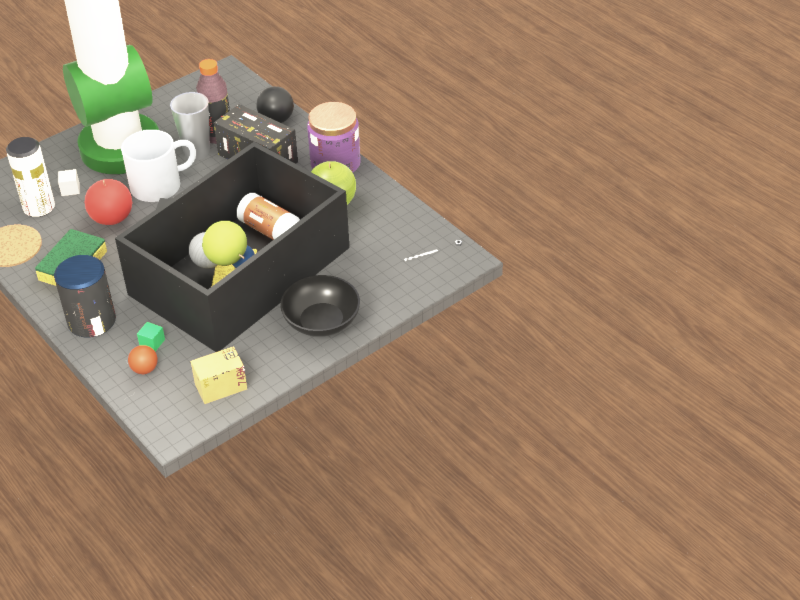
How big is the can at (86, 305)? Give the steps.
Real span ≈ 12.3 cm
Edges: (75, 256), (94, 335)
Apparent span = sqrt((94 - 75)^2 + (335 - 256)^2) = 81 px
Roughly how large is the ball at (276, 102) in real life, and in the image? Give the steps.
Real span ≈ 6.5 cm
Edges: (259, 94), (292, 111)
Apparent span = sqrt((292 - 259)^2 + (111 - 94)^2) = 37 px
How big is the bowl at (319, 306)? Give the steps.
Real span ≈ 11.9 cm
Edges: (280, 306), (358, 306)
Apparent span = 358 - 280 = 78 px
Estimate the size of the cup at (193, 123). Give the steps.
Real span ≈ 11.5 cm
Edges: (186, 93), (202, 158)
Apparent span = sqrt((202 - 186)^2 + (158 - 93)^2) = 67 px
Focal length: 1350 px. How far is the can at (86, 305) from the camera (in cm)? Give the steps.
Distance from the camera = focal length * real span / apparent span = 1350 * 12.3 / 81 = 205.0 cm
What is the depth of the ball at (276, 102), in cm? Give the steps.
Distance from the camera = focal length * real span / apparent span = 1350 * 6.5 / 37 = 237.2 cm
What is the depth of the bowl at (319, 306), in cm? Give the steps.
Distance from the camera = focal length * real span / apparent span = 1350 * 11.9 / 78 = 206.0 cm
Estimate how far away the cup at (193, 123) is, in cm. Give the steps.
Distance from the camera = focal length * real span / apparent span = 1350 * 11.5 / 67 = 231.7 cm
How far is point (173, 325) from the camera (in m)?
2.06
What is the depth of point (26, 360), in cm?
319.0
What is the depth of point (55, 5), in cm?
430.0
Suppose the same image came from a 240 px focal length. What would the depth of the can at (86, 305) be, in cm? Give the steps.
Distance from the camera = focal length * real span / apparent span = 240 * 12.3 / 81 = 36.4 cm
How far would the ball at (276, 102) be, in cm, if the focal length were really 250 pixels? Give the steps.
Distance from the camera = focal length * real span / apparent span = 250 * 6.5 / 37 = 43.9 cm
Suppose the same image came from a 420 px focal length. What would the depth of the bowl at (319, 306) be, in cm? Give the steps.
Distance from the camera = focal length * real span / apparent span = 420 * 11.9 / 78 = 64.1 cm
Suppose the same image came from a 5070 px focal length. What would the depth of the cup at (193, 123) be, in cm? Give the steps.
Distance from the camera = focal length * real span / apparent span = 5070 * 11.5 / 67 = 870.2 cm
